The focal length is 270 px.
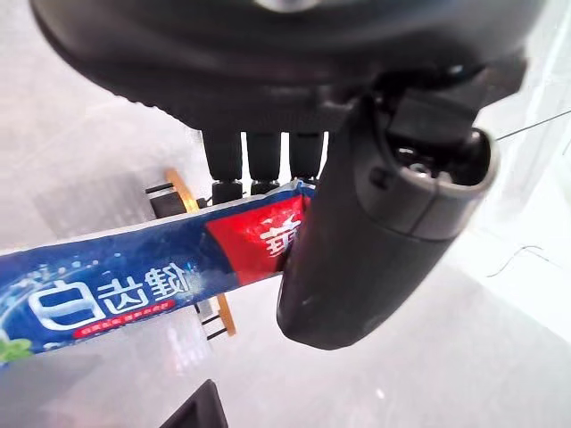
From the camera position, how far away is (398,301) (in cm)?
6.7

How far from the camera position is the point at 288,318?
83 millimetres

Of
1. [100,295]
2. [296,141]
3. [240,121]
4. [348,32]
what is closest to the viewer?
[348,32]

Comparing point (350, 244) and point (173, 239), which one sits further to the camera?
point (173, 239)

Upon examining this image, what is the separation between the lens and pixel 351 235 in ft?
0.195

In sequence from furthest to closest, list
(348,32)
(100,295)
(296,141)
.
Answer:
(296,141)
(100,295)
(348,32)

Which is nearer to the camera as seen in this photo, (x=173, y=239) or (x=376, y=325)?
(x=376, y=325)

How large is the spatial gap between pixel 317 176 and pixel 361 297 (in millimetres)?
75

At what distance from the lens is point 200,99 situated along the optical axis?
0.185ft

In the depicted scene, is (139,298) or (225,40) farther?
(139,298)

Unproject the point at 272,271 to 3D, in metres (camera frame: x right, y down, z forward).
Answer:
(-0.006, 0.021, 0.114)

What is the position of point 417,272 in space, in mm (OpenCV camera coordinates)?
(29, 11, 61)

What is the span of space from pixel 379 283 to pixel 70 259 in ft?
0.314

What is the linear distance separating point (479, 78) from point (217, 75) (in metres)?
0.046

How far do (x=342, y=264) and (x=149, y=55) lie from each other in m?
0.057

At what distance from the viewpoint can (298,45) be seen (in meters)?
0.045

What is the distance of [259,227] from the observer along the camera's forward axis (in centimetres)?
11.0

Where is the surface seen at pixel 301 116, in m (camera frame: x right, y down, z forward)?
(0.003, -0.024, 0.062)

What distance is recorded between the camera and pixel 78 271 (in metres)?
0.089

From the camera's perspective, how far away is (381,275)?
0.200 ft

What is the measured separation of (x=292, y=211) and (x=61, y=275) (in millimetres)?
83

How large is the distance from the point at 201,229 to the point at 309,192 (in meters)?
0.048

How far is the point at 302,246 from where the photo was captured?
2.89 inches
